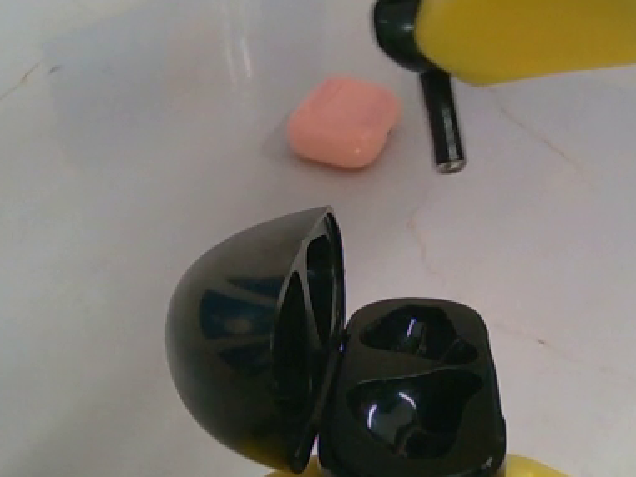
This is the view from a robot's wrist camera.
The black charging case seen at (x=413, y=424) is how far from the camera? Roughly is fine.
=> roughly 8 cm
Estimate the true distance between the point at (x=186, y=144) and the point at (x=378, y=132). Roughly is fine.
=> roughly 9 cm
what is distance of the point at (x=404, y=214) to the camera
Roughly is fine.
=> roughly 28 cm
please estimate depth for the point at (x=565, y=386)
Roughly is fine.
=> roughly 21 cm
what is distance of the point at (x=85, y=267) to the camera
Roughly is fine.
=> roughly 25 cm
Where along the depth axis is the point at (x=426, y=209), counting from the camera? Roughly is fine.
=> roughly 28 cm
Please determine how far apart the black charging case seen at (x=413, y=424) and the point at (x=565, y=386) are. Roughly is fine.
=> roughly 16 cm
